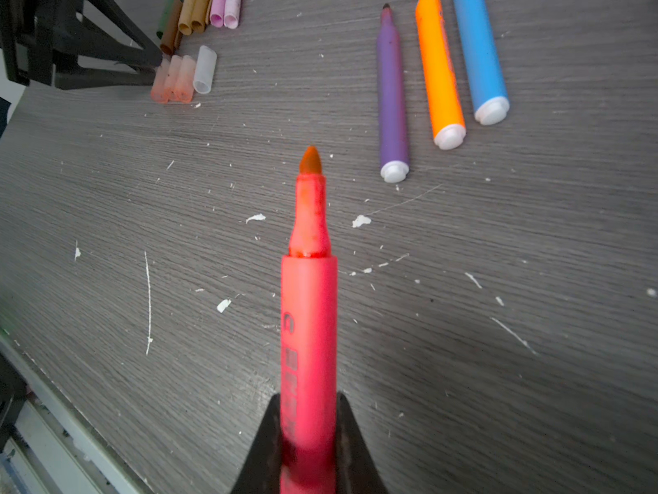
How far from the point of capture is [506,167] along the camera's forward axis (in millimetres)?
150

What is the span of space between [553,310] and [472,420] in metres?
0.057

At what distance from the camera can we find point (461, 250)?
14.6 centimetres

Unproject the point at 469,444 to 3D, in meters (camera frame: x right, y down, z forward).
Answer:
(0.061, 0.081, 0.125)

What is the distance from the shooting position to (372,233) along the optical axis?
0.164 meters

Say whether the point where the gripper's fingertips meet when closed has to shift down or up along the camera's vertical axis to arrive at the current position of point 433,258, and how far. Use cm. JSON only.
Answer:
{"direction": "up", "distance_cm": 4.5}

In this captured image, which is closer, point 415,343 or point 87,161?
point 415,343

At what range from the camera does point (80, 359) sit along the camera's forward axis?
214mm

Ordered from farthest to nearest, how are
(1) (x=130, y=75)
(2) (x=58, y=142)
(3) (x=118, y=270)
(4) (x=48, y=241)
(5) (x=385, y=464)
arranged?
(2) (x=58, y=142)
(4) (x=48, y=241)
(1) (x=130, y=75)
(3) (x=118, y=270)
(5) (x=385, y=464)

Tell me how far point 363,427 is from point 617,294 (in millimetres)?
122

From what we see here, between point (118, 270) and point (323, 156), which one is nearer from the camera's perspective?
point (323, 156)

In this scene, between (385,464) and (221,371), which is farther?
(221,371)

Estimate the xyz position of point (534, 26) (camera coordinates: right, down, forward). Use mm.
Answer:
(114, -115, 165)

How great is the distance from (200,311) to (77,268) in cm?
16.3

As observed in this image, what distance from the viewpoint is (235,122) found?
225 mm

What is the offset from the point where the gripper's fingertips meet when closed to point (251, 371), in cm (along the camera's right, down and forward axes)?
(-3.9, 2.0, 7.1)

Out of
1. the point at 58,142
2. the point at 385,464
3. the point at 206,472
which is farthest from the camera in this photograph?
the point at 58,142

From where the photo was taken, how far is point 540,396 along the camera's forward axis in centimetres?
12.2

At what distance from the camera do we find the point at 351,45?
0.205 m

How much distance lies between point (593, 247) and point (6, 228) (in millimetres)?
549

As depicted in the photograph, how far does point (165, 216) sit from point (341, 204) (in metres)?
0.153

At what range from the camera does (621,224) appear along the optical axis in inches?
5.10

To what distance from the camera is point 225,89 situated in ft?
0.785

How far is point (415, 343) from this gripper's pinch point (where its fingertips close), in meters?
0.070

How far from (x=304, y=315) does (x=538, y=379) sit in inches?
4.59

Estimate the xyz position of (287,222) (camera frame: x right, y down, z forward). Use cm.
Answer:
(-2.9, -1.5, 18.4)

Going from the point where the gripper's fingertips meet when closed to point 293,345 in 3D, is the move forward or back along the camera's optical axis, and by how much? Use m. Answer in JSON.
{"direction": "back", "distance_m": 0.027}
